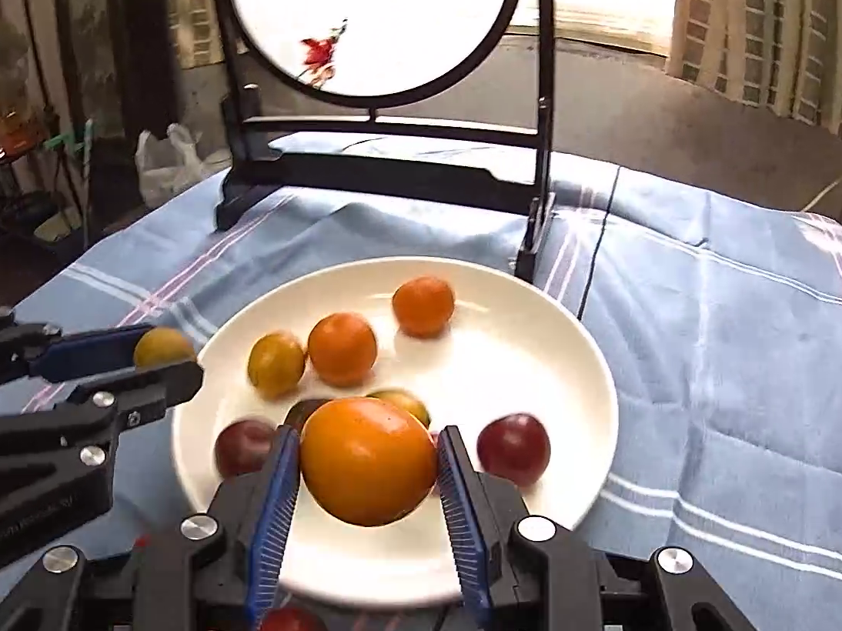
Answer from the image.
**Question:** How wide does the small orange @ (342, 348) measure?
**Answer:** ~4.2 centimeters

**Question:** Please compute the straight-line distance between the cloth @ (753, 342) and the white plate @ (513, 352).
**Answer:** ~21.5 centimeters

